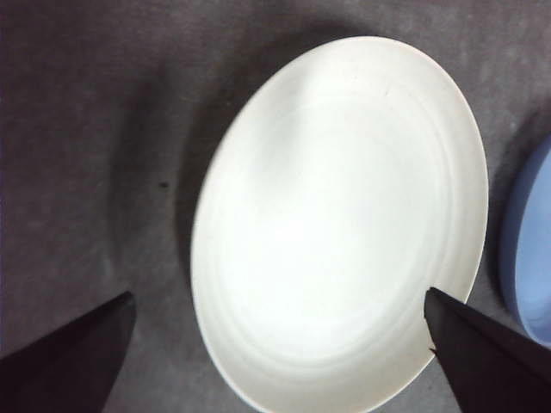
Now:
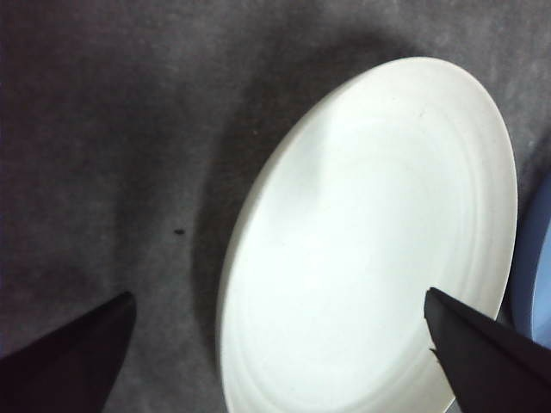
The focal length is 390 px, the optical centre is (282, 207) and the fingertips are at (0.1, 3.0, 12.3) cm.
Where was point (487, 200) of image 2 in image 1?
[460, 173]
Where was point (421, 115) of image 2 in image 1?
[386, 94]
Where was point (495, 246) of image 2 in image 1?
[470, 219]
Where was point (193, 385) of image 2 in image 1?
[179, 320]
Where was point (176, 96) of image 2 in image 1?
[157, 72]
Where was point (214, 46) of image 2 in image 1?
[190, 32]
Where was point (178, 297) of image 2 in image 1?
[164, 240]
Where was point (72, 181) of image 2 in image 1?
[74, 138]
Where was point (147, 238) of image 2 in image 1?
[136, 188]
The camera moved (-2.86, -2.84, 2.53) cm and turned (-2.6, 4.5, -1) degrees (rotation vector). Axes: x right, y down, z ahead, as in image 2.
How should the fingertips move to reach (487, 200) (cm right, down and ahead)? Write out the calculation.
In image 1: (460, 173)
Lens distortion: small
Without the rotation = (460, 173) rotated by (2.6, -4.5, 1) degrees = (426, 159)
Parallax in x = 426 - 487 = -61 px
Pixels from centre = 426 - 282 = 144 px
Depth = (focal length · move right - pixels from centre · move ahead) / parallax = (390 · (-2.86) - 144 · 2.53) / (-61) = (-1115.4 - 364.32) / (-61) = -1479.72 / (-61) = 24.3 cm
Right of the camera = (x - centre x) · depth / focal length = (487 - 282) · 24.3 / 390 = 12.8 cm
Down from the camera = (y - centre y) · depth / focal length = (200 - 207) · 24.3 / 390 = -0.4 cm
Offset = (right, down, depth) - fingertips = (12.8, -0.4, 24.3) - (0.1, 3.0, 12.3) = (12.7, -3.4, 12.0) cm
Between the fingers? no
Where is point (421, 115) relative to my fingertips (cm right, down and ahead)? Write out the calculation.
In image 1: (386, 94)
Lens distortion: small
Without the rotation = (386, 94) rotated by (2.6, -4.5, 1) degrees = (357, 78)
Parallax in x = 357 - 421 = -64 px
Pixels from centre = 357 - 282 = 75 px
Depth = (focal length · move right - pixels from centre · move ahead) / parallax = (390 · (-2.86) - 75 · 2.53) / (-64) = (-1115.4 - 189.75) / (-64) = -1305.15 / (-64) = 20.4 cm
Right of the camera = (x - centre x) · depth / focal length = (421 - 282) · 20.4 / 390 = 7.3 cm
Down from the camera = (y - centre y) · depth / focal length = (115 - 207) · 20.4 / 390 = -4.8 cm
Offset = (right, down, depth) - fingertips = (7.3, -4.8, 20.4) - (0.1, 3.0, 12.3) = (7.2, -7.8, 8.1) cm
Between the fingers? no
